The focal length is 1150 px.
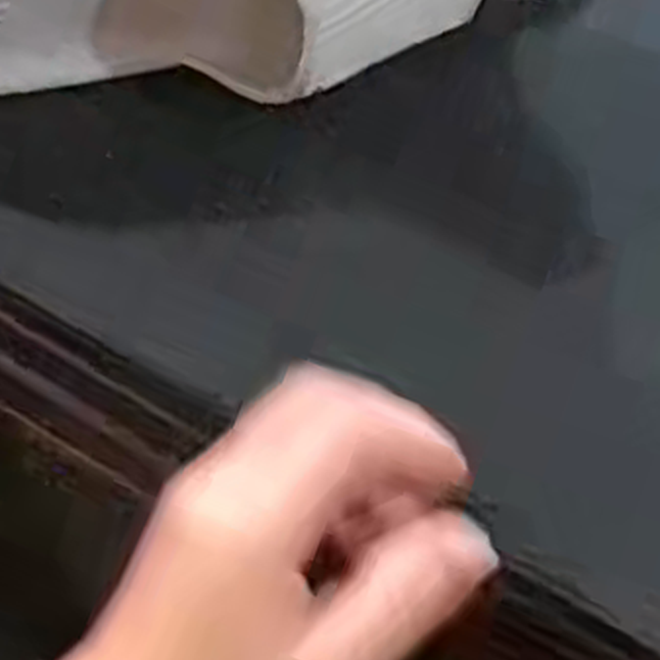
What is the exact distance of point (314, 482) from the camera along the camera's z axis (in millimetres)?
296

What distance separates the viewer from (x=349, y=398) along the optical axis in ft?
1.033

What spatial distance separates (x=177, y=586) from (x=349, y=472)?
0.052 m

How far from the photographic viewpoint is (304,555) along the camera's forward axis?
0.290 metres

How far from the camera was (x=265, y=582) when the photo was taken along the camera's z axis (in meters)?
0.288

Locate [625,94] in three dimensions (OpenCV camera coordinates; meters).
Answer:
(0.159, -0.127, 0.627)

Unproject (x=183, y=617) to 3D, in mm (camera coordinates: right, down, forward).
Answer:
(-36, 70, 285)

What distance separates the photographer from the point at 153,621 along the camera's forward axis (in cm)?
28.6

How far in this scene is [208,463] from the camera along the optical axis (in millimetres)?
302

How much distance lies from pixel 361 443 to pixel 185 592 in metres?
0.059

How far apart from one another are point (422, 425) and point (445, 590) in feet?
0.143

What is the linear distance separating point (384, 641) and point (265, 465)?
0.052 metres

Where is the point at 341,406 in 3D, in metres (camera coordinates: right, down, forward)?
(0.003, 0.020, 0.312)

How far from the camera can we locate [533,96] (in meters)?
0.642

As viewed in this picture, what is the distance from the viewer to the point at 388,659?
29.2 cm

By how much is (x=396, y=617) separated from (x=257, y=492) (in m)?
0.046

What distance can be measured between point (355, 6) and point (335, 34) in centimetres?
1.3

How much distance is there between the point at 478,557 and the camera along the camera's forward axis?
0.973 feet
